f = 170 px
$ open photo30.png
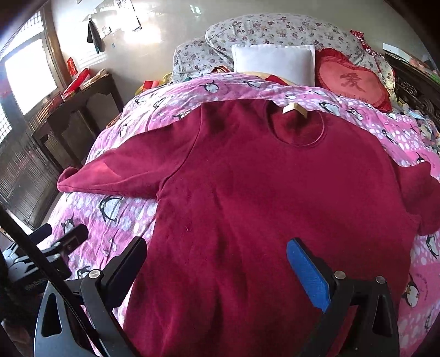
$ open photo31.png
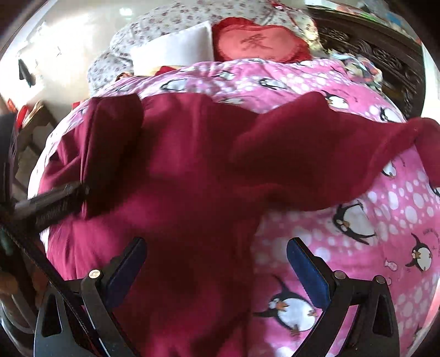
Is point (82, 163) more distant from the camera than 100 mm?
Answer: yep
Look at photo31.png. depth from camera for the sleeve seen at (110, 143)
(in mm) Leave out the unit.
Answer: 151
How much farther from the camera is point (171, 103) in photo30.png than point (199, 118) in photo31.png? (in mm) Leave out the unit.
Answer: 164
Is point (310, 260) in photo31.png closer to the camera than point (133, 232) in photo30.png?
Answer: yep
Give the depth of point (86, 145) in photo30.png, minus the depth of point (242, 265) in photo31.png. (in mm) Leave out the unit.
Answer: 1741
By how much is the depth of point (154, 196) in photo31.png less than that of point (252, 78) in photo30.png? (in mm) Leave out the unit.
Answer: 265
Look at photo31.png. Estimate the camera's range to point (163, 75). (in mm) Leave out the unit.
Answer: 369
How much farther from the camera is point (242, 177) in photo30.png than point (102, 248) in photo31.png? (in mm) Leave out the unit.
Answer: 63
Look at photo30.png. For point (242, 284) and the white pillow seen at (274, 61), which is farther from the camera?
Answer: white pillow seen at (274, 61)
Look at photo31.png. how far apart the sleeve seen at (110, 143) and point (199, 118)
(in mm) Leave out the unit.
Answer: 102
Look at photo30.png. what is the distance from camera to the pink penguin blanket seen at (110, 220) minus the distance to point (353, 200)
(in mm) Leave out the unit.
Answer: 84
